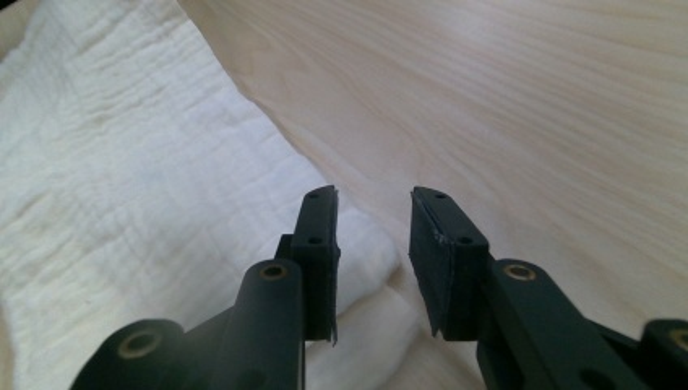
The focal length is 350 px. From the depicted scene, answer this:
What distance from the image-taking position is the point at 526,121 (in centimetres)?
14.6

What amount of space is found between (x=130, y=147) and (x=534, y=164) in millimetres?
205

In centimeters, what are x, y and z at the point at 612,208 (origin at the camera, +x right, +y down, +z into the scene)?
(9.2, 0.5, 12.0)

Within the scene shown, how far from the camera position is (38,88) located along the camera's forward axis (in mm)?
253

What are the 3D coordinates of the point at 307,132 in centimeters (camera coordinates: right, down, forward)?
(-1.8, -3.0, 17.2)

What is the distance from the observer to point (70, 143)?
0.21 metres

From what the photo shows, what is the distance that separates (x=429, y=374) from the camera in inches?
4.23

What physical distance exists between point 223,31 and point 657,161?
0.809 feet

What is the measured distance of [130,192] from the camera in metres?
0.18

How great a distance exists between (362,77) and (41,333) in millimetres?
186

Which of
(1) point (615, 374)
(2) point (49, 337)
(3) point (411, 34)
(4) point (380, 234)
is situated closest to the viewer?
(1) point (615, 374)

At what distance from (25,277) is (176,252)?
3.39 inches

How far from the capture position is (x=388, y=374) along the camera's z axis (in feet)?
0.36

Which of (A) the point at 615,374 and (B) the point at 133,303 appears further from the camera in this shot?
(B) the point at 133,303

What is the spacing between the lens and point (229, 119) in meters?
0.19

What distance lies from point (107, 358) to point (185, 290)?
0.08 meters

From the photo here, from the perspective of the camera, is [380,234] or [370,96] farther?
[370,96]

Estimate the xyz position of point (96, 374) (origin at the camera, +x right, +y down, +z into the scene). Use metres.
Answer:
(-0.036, 0.026, 0.051)

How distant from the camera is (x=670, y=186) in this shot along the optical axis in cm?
11.9

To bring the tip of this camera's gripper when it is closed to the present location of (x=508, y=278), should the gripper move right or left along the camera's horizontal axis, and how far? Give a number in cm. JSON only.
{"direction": "right", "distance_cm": 2.1}

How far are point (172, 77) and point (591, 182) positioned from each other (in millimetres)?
228

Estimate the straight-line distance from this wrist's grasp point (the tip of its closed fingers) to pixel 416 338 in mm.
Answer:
42

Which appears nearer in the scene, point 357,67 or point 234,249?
point 234,249

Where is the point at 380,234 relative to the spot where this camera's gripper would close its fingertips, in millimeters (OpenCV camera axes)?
(4, 7, 8)

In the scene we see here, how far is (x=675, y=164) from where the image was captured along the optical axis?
0.403 feet

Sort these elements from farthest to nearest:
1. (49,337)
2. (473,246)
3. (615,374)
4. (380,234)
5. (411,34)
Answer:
(411,34)
(49,337)
(380,234)
(473,246)
(615,374)

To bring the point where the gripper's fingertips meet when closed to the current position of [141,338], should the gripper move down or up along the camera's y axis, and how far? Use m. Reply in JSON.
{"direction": "down", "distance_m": 0.018}
